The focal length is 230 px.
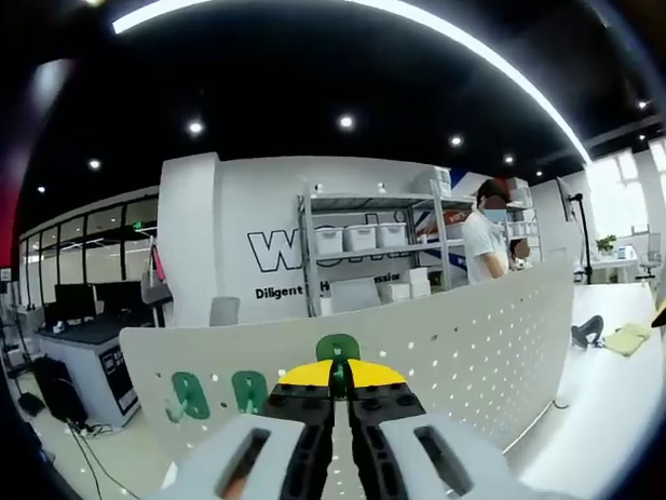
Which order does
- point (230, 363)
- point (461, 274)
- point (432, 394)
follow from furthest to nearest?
point (461, 274) > point (432, 394) > point (230, 363)

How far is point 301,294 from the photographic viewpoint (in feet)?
8.366

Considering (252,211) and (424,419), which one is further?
(252,211)

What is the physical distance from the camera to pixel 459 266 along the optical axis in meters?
3.167

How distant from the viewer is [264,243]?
250.4 centimetres

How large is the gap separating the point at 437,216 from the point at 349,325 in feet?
8.264

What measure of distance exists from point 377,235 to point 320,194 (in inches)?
27.54

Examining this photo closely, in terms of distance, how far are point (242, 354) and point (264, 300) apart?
2459 mm

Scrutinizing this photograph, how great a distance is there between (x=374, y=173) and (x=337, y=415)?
310.2 cm

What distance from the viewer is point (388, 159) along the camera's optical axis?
3.078 m

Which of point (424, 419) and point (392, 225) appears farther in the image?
point (392, 225)

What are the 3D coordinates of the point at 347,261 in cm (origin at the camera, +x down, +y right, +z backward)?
(14.1, 16.6, -270.2)

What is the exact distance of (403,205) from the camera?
9.112 ft

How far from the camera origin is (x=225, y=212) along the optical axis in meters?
2.417

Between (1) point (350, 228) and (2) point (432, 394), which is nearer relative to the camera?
(2) point (432, 394)

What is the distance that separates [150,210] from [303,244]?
2.409 m

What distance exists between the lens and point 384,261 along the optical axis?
9.268 feet

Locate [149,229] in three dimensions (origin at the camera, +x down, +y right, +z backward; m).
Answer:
(-0.308, -2.650, -2.499)

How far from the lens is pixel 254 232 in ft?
8.149

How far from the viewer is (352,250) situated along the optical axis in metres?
2.175

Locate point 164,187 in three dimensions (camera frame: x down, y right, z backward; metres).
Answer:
(-0.715, -1.905, -1.994)

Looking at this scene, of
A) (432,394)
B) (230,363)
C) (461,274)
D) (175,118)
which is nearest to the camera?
(230,363)

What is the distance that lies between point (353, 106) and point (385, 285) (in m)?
2.148
